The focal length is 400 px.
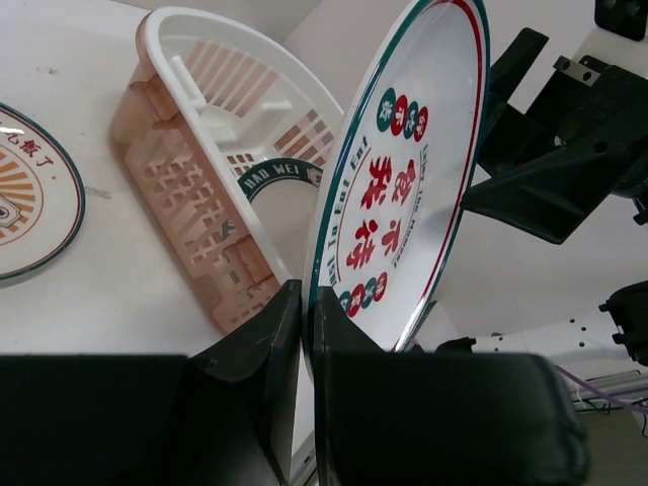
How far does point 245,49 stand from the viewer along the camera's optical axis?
0.55 m

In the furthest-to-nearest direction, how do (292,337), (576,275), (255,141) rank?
(576,275), (255,141), (292,337)

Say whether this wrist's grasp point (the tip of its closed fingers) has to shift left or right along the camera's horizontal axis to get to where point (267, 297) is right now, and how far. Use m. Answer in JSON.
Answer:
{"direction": "left", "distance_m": 0.049}

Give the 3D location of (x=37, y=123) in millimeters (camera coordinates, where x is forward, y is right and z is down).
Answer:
(435, -316, -137)

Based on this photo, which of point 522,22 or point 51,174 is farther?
point 522,22

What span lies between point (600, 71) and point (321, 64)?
780 mm

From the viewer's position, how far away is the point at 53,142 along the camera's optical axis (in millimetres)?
415

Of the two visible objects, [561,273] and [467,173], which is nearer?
[467,173]

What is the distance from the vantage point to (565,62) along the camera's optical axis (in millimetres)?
278

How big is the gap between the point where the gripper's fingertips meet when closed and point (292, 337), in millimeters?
50

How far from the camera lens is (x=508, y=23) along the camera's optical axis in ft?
2.40

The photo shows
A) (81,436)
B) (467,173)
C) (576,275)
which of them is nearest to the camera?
(81,436)

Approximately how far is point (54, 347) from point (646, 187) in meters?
0.51

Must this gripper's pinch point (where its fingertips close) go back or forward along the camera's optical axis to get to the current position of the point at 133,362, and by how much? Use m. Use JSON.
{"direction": "back", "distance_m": 0.116}

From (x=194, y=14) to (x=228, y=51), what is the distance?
8.2cm

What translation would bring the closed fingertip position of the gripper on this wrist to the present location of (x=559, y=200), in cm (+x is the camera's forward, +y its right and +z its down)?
(9.9, 15.4, -4.6)

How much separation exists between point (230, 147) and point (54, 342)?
373 mm

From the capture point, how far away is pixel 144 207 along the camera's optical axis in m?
0.49

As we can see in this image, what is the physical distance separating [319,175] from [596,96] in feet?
0.86

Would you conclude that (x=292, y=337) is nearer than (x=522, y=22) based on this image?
Yes

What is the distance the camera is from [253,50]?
0.56 metres

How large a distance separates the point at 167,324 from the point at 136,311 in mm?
37

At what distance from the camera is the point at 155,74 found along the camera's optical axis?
0.37 m

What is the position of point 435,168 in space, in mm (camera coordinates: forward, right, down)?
(225, 63, -44)

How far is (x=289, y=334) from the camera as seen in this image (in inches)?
3.82

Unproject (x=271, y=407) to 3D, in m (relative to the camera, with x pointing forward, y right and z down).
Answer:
(0.067, -0.009, 0.027)

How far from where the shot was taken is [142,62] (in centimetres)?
38.4
